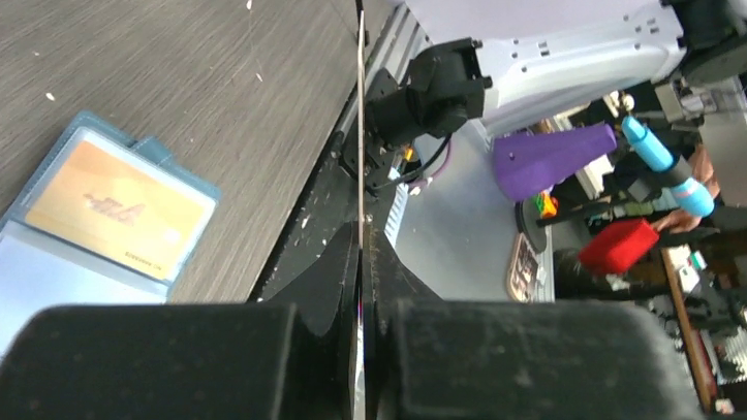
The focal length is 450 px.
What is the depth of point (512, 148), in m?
0.84
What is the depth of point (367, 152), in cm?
50.7
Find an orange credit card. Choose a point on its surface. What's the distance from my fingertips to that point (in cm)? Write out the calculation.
Where the fingertips would meet: pixel (356, 230), depth ≈ 14.9 cm
Orange credit card: pixel (105, 206), depth ≈ 26.4 cm
Ahead = object depth - fingertip depth = 26.4 - 14.9 = 11.5 cm
Right of the fingertips ≈ -15.1 cm
Down from the fingertips ≈ 0.1 cm
Straight-line distance = sqrt(ahead^2 + right^2 + down^2) = sqrt(11.5^2 + (-15.1)^2 + 0.1^2) = 19.0 cm
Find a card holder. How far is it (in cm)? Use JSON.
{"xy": [65, 234], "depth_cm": 24.9}
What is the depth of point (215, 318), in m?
0.03
